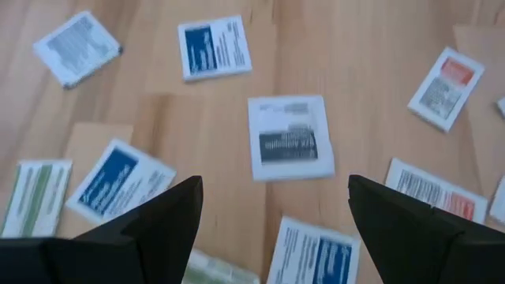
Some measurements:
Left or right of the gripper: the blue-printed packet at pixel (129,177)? Left.
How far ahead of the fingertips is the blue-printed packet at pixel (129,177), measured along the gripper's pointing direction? 1.9 inches.
